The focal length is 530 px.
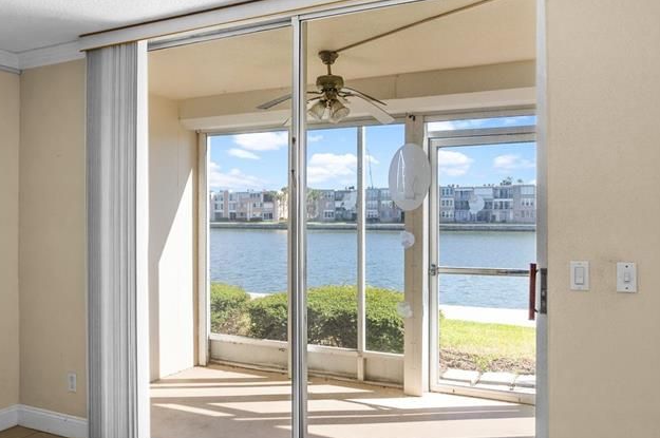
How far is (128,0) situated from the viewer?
9.15 ft

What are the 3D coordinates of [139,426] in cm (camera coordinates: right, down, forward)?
(-108, 120, 318)

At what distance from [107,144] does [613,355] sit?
2.91m

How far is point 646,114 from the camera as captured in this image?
1959 mm

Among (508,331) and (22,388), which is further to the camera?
(22,388)

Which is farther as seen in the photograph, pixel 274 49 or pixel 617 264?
pixel 274 49

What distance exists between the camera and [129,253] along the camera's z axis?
3.22 metres

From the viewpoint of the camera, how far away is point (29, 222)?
3.79 metres

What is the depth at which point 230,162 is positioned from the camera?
3745 millimetres

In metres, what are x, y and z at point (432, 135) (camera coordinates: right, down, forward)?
(0.54, -0.43, 2.72)

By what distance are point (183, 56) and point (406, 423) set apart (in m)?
2.68

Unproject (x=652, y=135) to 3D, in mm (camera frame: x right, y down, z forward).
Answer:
(1249, -323, 1951)

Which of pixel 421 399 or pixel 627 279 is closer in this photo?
pixel 627 279

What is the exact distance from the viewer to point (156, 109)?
14.2 feet

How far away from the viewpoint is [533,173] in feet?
8.24

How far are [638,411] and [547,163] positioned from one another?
104 centimetres

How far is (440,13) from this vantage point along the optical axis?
260 centimetres

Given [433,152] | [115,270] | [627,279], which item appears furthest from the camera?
[115,270]

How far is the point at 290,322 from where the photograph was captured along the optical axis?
2830 mm

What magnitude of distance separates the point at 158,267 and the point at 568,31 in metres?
3.45

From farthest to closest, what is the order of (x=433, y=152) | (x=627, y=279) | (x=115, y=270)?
(x=115, y=270) → (x=433, y=152) → (x=627, y=279)

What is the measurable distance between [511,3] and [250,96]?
175 centimetres

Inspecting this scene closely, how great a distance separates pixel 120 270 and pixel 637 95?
2834mm
